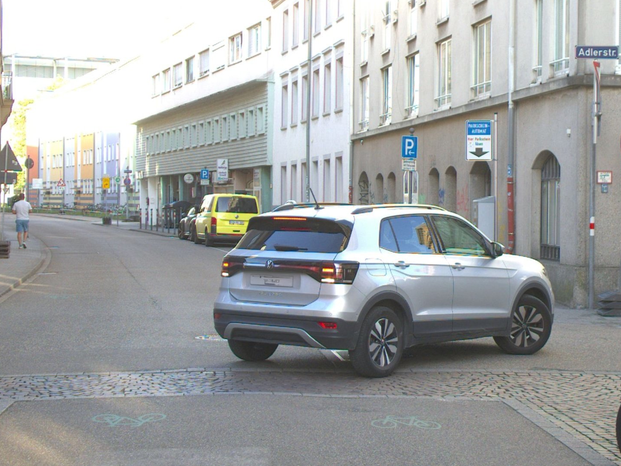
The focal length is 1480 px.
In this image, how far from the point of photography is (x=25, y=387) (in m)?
12.9

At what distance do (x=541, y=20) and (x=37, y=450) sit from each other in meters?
18.4

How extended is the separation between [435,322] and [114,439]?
4.76 metres

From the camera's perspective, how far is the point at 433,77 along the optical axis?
35171 millimetres

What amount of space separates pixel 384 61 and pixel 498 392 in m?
29.8

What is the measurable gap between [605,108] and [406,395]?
465 inches

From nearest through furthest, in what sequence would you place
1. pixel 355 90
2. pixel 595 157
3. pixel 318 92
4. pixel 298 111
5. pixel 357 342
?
pixel 357 342 < pixel 595 157 < pixel 355 90 < pixel 318 92 < pixel 298 111

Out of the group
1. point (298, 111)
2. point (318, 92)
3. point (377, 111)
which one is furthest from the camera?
point (298, 111)

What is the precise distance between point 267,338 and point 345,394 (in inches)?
57.8

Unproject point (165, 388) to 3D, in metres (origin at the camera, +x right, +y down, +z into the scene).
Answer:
(-1.25, 1.33, 12.77)

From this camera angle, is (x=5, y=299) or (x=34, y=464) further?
(x=5, y=299)

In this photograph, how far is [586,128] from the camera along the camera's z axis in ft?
77.4

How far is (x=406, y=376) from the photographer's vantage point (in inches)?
536

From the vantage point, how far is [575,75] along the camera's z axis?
2417cm

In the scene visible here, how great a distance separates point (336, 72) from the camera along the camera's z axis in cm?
4998

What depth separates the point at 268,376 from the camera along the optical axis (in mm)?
13466

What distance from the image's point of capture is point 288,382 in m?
13.3

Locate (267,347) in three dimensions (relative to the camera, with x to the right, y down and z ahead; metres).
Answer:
(-0.42, 1.11, 14.41)

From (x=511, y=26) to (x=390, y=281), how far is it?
15.6 meters

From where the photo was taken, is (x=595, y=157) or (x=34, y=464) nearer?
(x=34, y=464)

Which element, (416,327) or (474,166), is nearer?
(416,327)

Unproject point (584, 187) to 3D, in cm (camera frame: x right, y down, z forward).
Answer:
(443, -73, 2377)

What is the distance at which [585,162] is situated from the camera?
23.6 m
